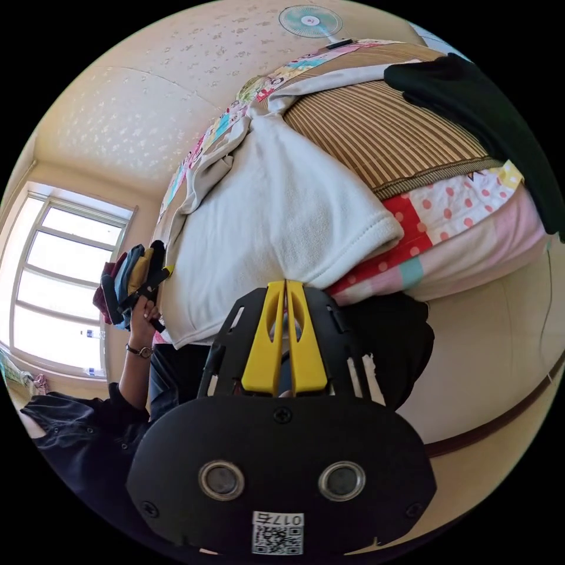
> Any idea how far the hem at (327, 273) is from the surface at (145, 202)? In centimeters, please.
265.5 cm.
> Any idea how far the surface at (374, 169) is from the surface at (150, 219)? In centimeters, please.
249.8 cm.
> Any idea how far the surface at (349, 168) is from the surface at (192, 260)? In centimeters, please.
38.5 cm.
> Any idea how far the surface at (250, 174) is from the surface at (271, 252)? In centimeters, please.
21.0 cm.
> At what distance from the camera does the hem at (327, 273) appear? In centimeters, please.
17.4 cm.
